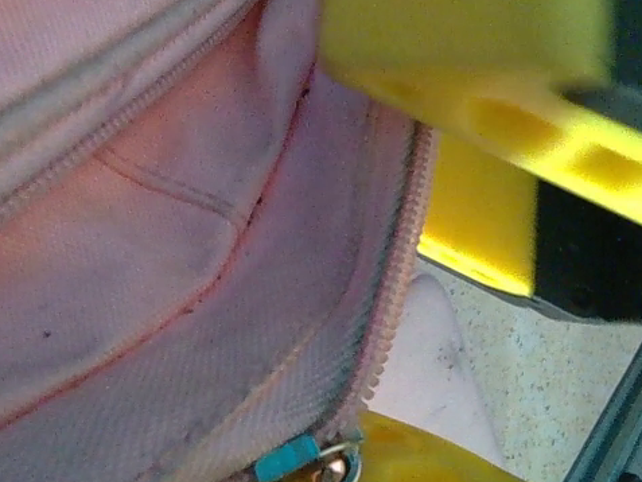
Say whether the spot at column 397, row 451 is located less than 0.15 m from the camera that shot this.
a. No b. Yes
b
Say whether the spot at column 415, row 19 is located less than 0.1 m from the camera that shot this.
a. Yes b. No
a
Say whether the spot at column 411, row 14 is located less than 0.1 m from the camera that shot this.
a. Yes b. No
a
Say whether the spot at column 277, row 427 is located less than 0.1 m from the camera that shot this.
a. No b. Yes
b
Say whether the spot at column 506, row 315 is located less than 0.6 m from the camera that shot this.
a. No b. Yes
b
Say whether the spot at column 491, row 291 is located less than 0.08 m from the camera that shot this.
a. Yes b. No
b
